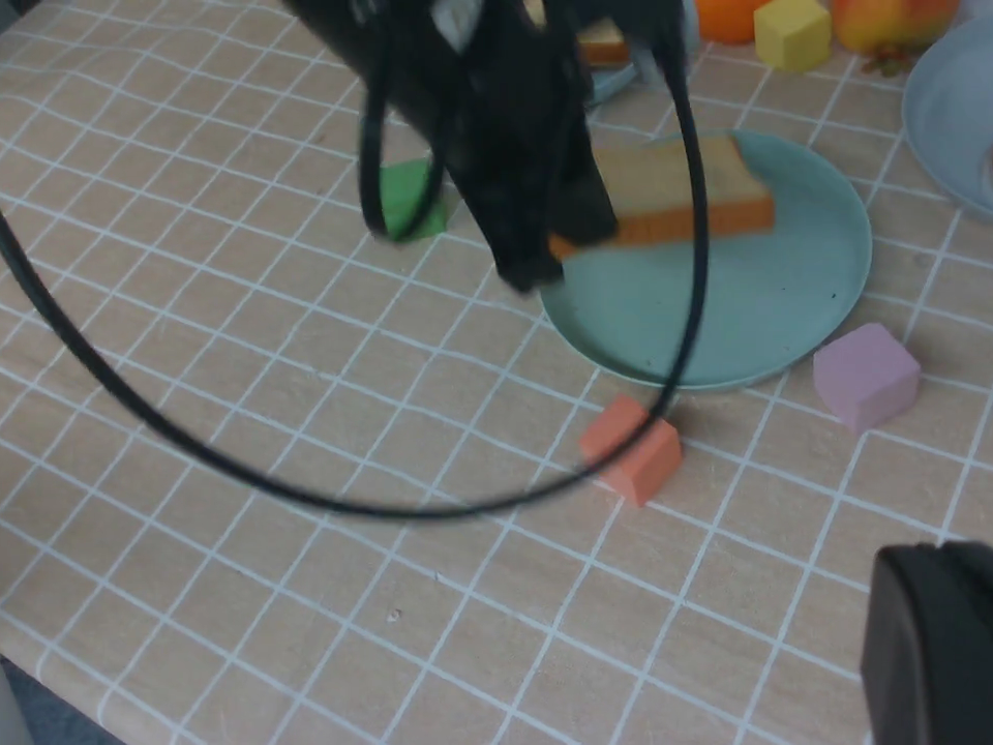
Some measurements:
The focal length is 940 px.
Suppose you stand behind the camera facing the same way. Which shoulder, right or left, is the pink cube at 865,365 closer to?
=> Right
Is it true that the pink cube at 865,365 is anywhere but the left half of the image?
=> Yes
